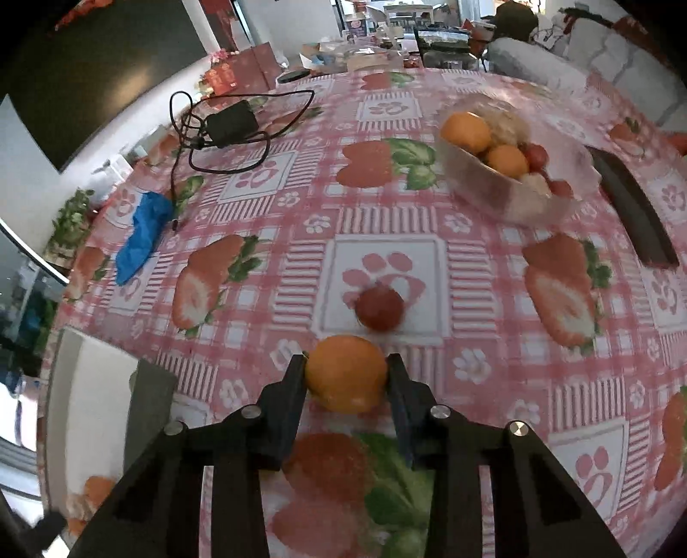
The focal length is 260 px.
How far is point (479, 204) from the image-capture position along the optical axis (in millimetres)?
150

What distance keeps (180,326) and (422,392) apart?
17.1cm

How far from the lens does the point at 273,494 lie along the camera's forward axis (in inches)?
4.12

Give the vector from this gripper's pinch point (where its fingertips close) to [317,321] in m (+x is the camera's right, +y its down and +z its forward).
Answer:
(-0.017, -0.020, 0.018)

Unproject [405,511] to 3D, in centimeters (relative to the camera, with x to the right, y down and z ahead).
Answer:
(2.8, 10.3, 9.0)

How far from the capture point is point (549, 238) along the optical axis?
0.14 metres

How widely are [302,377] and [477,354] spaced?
3.40 inches

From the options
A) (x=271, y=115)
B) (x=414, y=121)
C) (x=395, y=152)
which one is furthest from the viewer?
(x=271, y=115)

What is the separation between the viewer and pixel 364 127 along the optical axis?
0.792ft

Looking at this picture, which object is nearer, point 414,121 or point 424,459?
point 424,459

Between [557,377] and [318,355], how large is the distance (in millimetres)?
125

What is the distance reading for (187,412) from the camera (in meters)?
0.14

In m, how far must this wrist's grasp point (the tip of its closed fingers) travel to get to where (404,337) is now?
0.03

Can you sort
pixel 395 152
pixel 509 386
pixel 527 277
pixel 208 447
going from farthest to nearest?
pixel 395 152, pixel 527 277, pixel 509 386, pixel 208 447

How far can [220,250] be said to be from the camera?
0.636 ft

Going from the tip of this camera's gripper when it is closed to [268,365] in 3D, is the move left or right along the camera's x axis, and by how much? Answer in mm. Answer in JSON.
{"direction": "left", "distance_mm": 45}

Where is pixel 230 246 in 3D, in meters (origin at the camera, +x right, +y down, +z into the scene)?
(-0.091, -0.037, 0.193)

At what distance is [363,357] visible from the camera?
0.10 m

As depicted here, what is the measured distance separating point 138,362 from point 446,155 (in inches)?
8.98

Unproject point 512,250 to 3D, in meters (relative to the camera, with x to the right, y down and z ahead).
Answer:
(0.105, -0.027, 0.143)

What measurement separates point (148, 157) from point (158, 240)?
8.51 inches

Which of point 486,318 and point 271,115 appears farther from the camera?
point 271,115

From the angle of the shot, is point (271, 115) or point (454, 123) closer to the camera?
point (454, 123)

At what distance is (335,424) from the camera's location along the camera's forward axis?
0.390 feet

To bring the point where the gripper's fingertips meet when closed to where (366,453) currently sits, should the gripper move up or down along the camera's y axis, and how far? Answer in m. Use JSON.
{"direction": "down", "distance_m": 0.040}

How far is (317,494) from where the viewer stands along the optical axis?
0.10 m

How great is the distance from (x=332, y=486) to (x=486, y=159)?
0.716 ft
